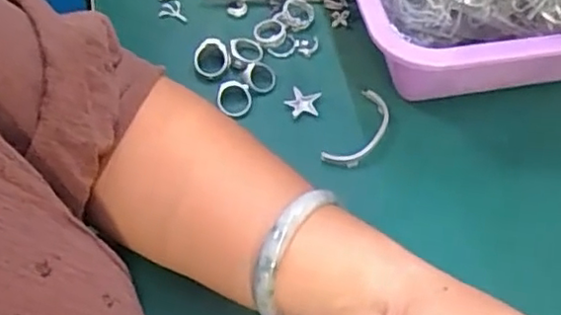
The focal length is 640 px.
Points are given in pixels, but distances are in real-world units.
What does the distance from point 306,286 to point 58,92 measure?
0.138 m

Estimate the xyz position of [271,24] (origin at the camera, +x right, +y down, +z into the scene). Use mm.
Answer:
(-7, -97, 466)

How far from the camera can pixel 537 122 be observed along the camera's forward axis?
1.415ft

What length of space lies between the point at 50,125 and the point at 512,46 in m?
0.252

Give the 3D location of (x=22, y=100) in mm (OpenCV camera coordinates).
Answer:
(-110, -24, 273)

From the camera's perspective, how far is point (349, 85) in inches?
17.57

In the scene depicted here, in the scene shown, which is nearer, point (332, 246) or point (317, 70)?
point (332, 246)

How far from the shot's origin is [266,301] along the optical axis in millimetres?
289

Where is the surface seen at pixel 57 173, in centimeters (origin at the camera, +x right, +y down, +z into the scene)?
(-10.0, 0.7, 28.7)

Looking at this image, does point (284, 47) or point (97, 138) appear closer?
point (97, 138)

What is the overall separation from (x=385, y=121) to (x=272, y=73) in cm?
8.7

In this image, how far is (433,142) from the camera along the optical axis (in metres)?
0.425

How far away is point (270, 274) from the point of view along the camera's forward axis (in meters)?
0.283

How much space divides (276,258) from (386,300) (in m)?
0.053

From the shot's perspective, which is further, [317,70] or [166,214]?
[317,70]

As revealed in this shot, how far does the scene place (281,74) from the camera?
45.5cm

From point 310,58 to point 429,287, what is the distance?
0.245m

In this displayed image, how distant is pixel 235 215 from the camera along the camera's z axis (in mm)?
292

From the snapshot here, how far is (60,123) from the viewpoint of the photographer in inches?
11.05

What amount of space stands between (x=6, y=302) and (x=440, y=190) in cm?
27.5

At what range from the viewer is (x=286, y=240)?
285 millimetres

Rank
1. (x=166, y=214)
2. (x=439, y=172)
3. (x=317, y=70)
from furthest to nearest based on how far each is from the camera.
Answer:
(x=317, y=70) → (x=439, y=172) → (x=166, y=214)

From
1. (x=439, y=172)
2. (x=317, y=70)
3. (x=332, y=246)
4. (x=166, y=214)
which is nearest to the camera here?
(x=332, y=246)
